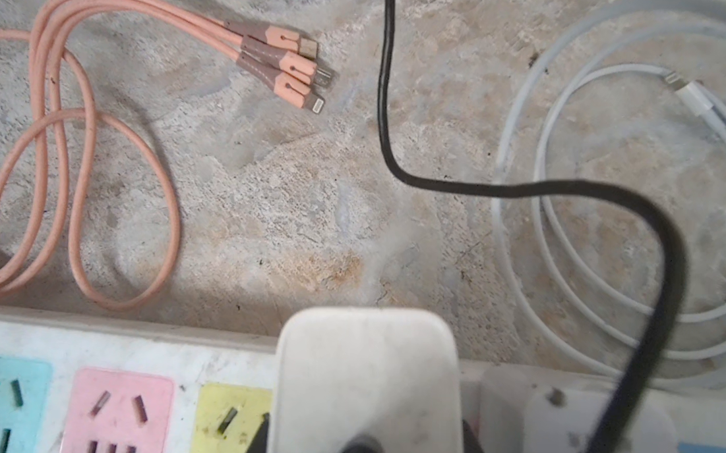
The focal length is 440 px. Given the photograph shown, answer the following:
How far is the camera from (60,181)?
179 mm

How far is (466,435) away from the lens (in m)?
0.085

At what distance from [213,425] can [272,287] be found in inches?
2.01

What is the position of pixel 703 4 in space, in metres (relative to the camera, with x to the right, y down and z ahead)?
(0.146, -0.089, 0.182)

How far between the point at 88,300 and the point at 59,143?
6.0cm

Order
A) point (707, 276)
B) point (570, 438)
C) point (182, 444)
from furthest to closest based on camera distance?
point (707, 276) > point (182, 444) > point (570, 438)

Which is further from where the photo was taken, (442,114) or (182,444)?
(442,114)

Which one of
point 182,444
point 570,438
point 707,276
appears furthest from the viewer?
point 707,276

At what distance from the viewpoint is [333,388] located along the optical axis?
7.6cm

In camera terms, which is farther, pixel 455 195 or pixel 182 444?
pixel 455 195

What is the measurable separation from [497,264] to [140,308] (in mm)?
143

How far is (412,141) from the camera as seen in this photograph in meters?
0.183

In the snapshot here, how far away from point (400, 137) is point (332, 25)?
59 millimetres

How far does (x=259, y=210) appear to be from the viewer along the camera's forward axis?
18.4 cm

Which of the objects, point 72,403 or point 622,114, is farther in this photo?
point 622,114

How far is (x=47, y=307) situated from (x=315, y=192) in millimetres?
117

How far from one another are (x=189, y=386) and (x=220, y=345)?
0.015 meters

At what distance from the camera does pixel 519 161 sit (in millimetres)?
178

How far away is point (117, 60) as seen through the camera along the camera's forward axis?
20.0 centimetres

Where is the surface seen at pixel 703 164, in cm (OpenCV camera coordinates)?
(13.5, -2.3, 17.2)

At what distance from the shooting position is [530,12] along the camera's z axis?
188 mm

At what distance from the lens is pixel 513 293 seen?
171 millimetres

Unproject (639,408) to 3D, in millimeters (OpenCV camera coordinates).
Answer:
(53, 32, 87)
